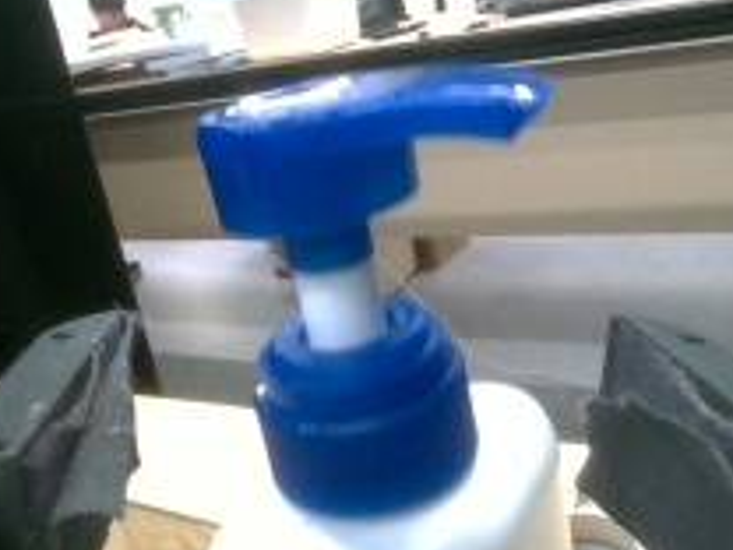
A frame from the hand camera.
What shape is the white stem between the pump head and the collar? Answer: Cylindrical
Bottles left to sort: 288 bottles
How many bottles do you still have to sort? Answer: 288 bottles
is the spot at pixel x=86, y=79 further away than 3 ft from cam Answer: Yes
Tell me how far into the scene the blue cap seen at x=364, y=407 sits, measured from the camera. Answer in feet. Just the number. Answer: 0.4
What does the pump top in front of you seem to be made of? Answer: Plastic
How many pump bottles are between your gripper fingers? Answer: One
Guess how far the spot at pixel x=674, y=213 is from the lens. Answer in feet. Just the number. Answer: 4.8
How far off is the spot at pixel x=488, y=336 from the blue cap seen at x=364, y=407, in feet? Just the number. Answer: 6.0
